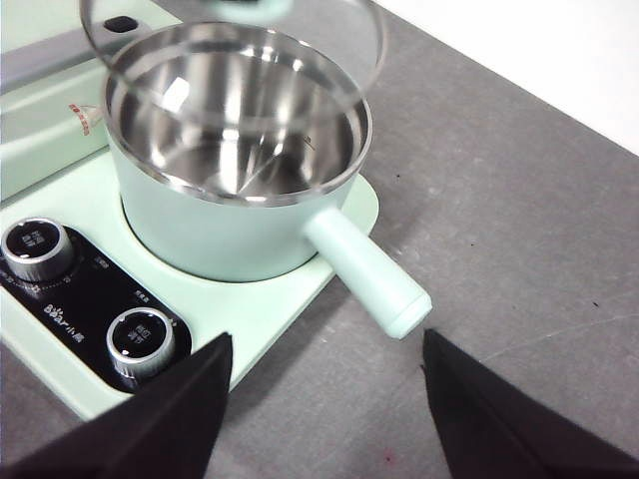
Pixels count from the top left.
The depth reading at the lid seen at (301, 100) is 309 millimeters.
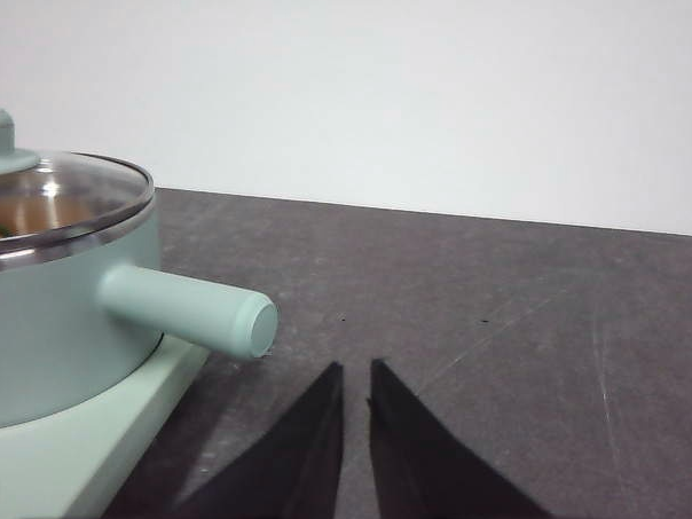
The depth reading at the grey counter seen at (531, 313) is 484 millimeters.
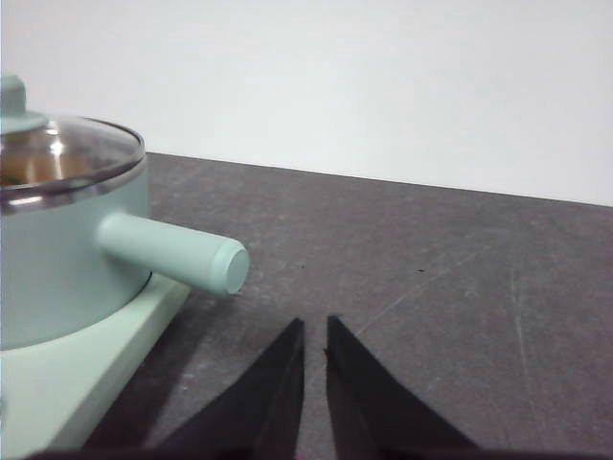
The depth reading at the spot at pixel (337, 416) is 102 millimeters.
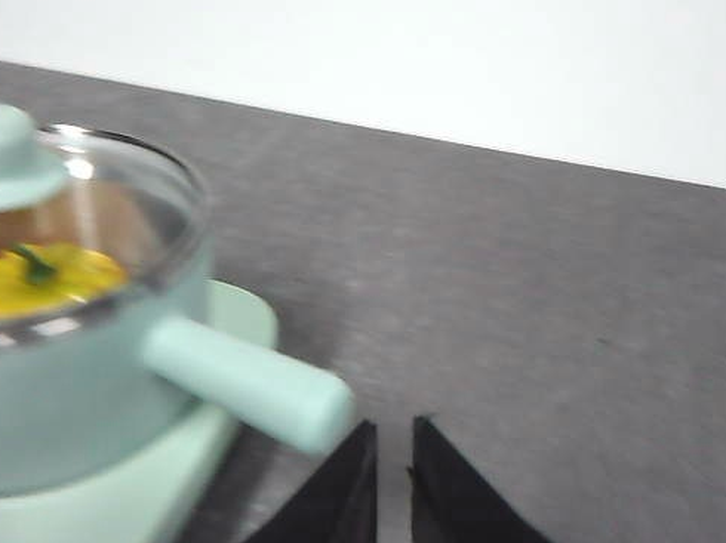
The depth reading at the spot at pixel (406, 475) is 367 millimeters.
